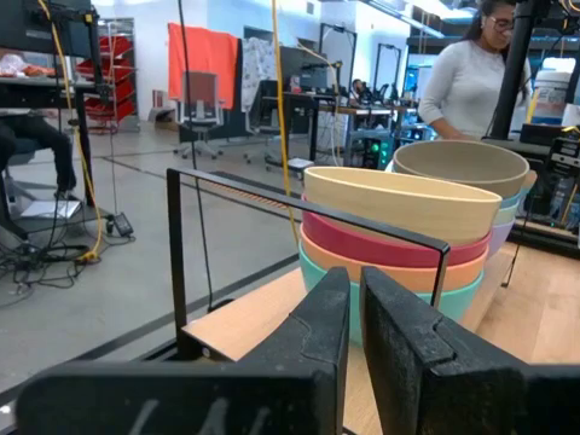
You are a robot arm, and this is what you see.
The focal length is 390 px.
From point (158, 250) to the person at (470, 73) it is 2.01 meters.
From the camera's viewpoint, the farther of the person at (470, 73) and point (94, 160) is point (94, 160).
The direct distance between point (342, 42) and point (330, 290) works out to 5.30 meters.
